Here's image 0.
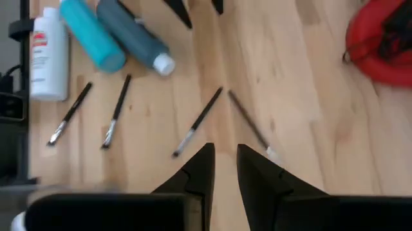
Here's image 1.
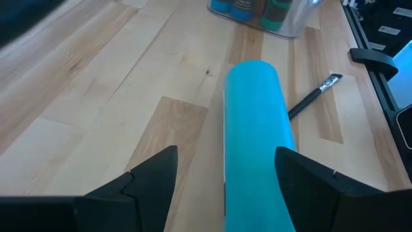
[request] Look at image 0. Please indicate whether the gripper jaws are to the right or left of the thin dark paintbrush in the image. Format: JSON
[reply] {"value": "right"}
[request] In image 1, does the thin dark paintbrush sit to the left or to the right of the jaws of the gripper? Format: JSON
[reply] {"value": "right"}
